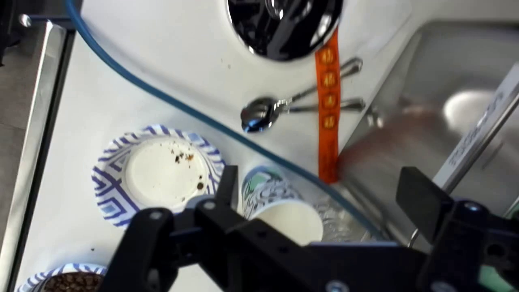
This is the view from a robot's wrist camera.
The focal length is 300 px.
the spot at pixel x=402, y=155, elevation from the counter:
92 mm
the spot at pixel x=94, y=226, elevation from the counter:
0 mm
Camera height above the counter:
350 mm
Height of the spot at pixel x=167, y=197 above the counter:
0 mm
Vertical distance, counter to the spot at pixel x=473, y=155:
166 mm
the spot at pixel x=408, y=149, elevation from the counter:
96 mm
